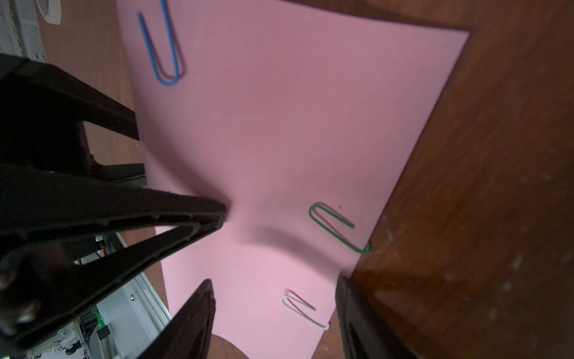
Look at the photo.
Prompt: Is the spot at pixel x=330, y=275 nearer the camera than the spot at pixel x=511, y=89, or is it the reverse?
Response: The spot at pixel x=511, y=89

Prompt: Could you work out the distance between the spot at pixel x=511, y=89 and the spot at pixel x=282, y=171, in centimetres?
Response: 7 cm

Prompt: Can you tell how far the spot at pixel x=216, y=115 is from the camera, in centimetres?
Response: 10 cm

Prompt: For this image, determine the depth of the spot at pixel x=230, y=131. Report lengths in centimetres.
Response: 10 cm

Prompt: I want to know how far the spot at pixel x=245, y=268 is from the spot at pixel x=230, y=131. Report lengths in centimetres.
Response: 8 cm

